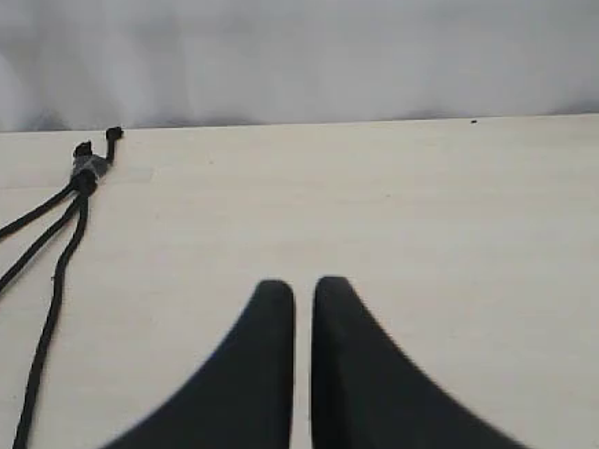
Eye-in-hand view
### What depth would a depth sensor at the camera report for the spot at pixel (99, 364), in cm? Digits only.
42.6

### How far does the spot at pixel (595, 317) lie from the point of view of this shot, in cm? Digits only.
44.4

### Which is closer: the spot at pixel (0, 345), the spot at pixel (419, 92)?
spot at pixel (0, 345)

